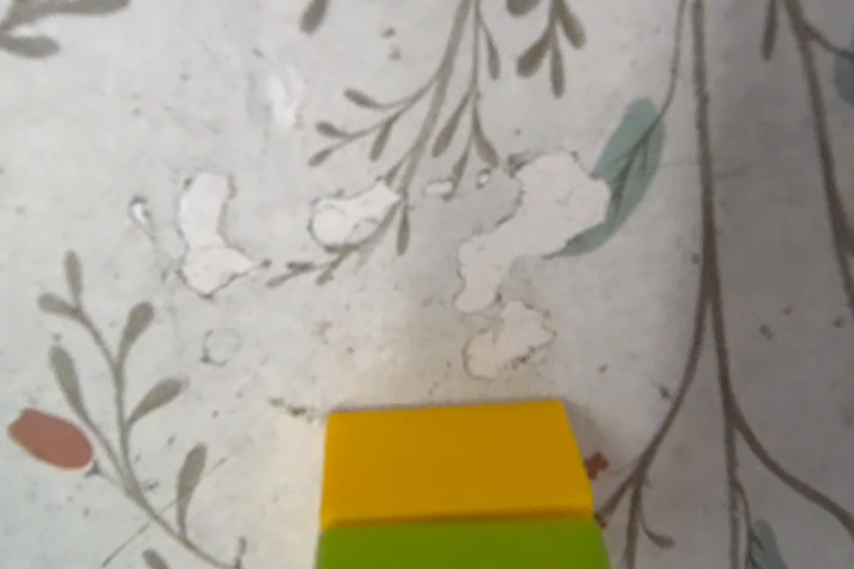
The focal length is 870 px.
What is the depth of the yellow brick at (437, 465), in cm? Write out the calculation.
Real size ≈ 3.2 cm
Edge pixels: (322, 471), (580, 459)
Apparent size = √((580 - 322)² + (471 - 459)²) = 258 px
Distance from the camera = focal length × real size / apparent size = 870 × 3.2 / 258 = 10.8 cm
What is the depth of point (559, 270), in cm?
11.3
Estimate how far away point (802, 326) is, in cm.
12.0
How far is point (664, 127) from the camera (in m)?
0.11
